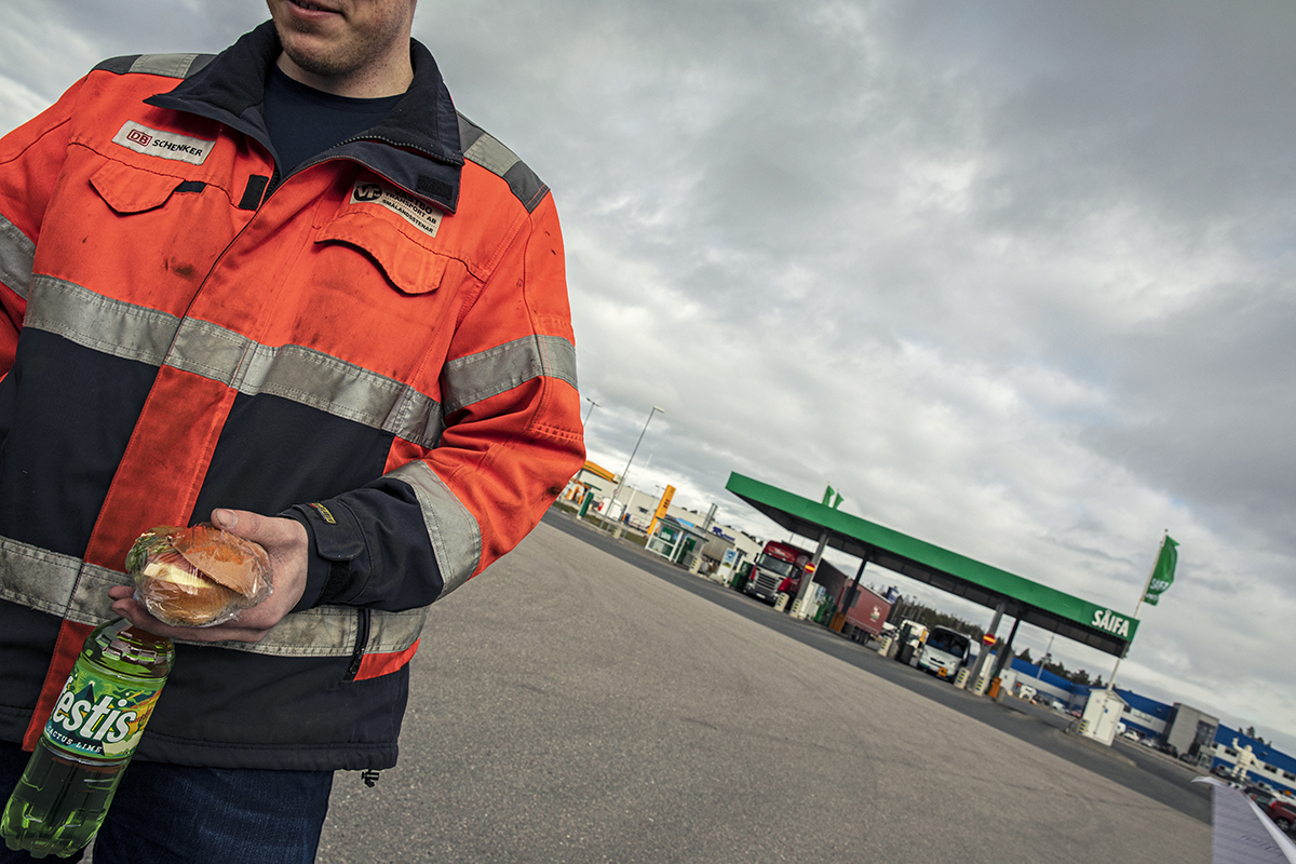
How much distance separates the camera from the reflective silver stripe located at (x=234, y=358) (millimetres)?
788 mm

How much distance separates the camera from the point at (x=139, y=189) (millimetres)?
808 mm

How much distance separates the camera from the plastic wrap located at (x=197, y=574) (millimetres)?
672 mm

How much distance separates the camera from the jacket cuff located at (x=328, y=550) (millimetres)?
725 mm

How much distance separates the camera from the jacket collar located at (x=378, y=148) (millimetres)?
860 mm

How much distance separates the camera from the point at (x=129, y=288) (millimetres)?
787 mm

